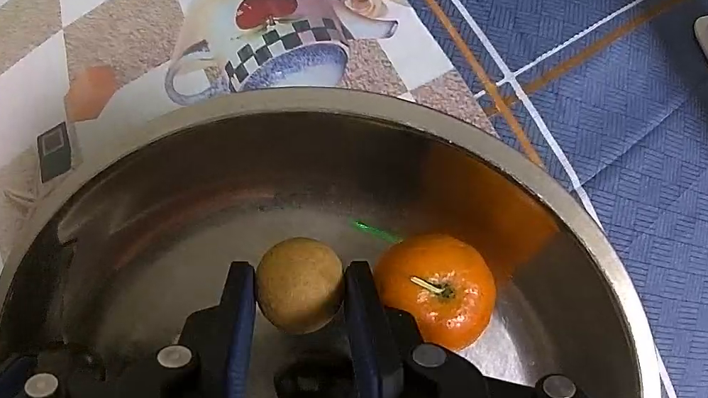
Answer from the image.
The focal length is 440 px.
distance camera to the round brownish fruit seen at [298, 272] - 11.1 cm.
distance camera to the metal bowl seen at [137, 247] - 15.2 cm.
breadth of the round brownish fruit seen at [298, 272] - 2.3 cm.
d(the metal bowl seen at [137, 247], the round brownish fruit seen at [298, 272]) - 7.2 cm.
